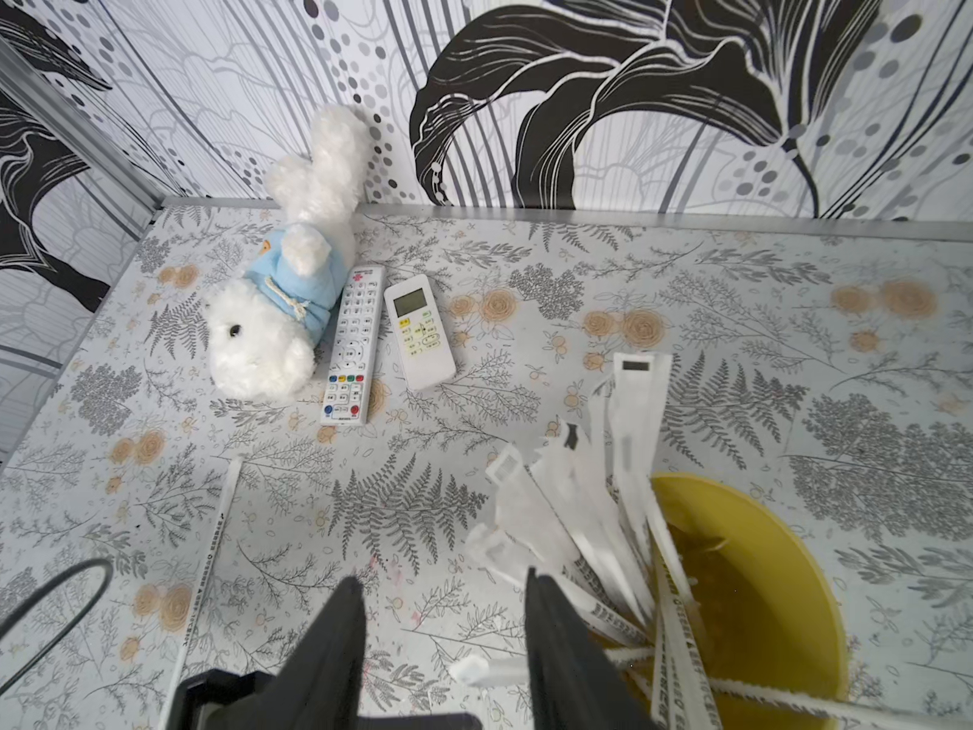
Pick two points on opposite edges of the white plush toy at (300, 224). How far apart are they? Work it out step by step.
Real size ≈ 30.1 cm
Edges: (236, 396), (345, 107)
Size in pixels = √((345 - 236)² + (396 - 107)²) = 309 px
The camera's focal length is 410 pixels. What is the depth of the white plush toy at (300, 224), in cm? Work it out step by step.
Distance = focal length × real size / size in pixels = 410 × 30.1 / 309 = 39.9 cm
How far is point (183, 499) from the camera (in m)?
0.451
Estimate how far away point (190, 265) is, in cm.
60.3
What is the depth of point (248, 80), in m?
0.474
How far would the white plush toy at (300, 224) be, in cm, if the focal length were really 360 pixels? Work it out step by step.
Distance = focal length × real size / size in pixels = 360 × 30.1 / 309 = 35.1 cm
